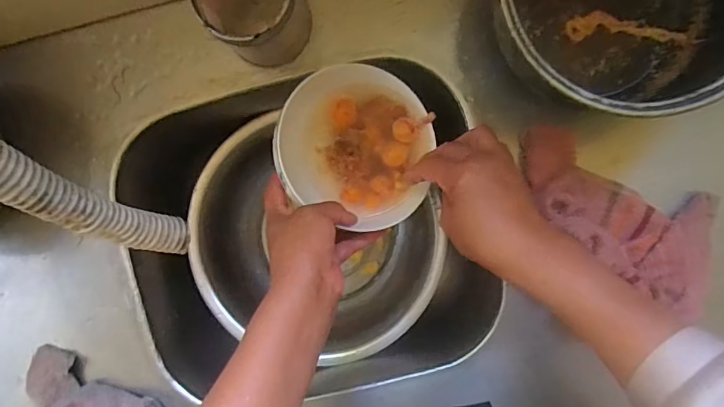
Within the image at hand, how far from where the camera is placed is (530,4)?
17.26 inches

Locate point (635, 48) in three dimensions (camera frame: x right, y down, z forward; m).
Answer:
(0.248, -0.140, 0.434)

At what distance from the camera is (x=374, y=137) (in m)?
0.486

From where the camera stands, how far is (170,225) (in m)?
0.274

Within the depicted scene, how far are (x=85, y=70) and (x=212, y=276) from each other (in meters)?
0.251

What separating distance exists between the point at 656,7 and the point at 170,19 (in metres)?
0.449

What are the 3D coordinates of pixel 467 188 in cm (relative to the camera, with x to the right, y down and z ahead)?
(8.0, -1.1, 36.0)

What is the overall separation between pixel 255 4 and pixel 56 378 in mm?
408

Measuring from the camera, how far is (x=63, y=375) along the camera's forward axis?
470 millimetres

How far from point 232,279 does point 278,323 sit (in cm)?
25.7

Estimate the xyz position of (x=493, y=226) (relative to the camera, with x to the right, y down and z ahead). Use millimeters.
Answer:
(96, 17, 346)

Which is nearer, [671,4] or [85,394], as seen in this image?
[671,4]

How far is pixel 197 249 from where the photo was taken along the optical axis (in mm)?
555

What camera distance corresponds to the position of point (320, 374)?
0.526m

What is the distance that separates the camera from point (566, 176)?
417 millimetres

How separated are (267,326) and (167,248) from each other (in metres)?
0.098

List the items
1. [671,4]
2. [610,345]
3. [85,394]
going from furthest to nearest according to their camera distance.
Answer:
[85,394] > [671,4] > [610,345]

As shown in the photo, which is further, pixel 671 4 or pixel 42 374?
pixel 42 374

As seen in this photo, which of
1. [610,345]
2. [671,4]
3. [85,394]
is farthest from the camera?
[85,394]

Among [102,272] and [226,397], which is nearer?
[226,397]

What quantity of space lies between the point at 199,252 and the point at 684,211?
50.0cm

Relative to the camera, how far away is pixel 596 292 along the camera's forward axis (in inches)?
12.11

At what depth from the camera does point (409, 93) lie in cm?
46.8
